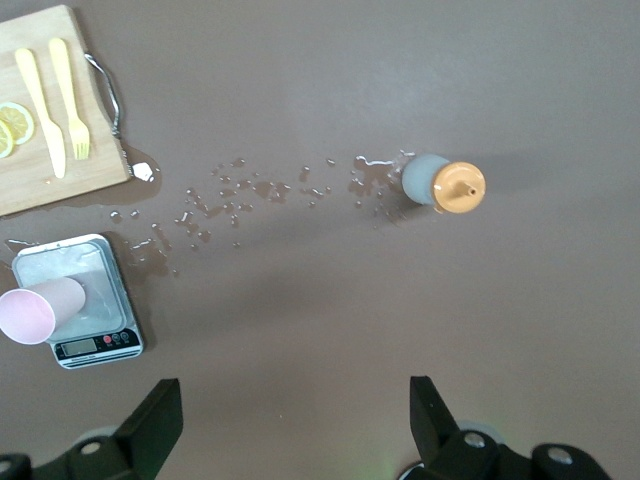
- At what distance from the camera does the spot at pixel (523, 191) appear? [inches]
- 21.9 in.
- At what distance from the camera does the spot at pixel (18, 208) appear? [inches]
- 22.5 in.
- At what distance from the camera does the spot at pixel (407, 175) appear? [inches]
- 20.6 in.
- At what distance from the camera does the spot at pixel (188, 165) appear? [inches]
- 22.3 in.
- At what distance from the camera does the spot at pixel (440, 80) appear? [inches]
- 20.8 in.
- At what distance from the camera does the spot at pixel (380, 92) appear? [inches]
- 21.0 in.
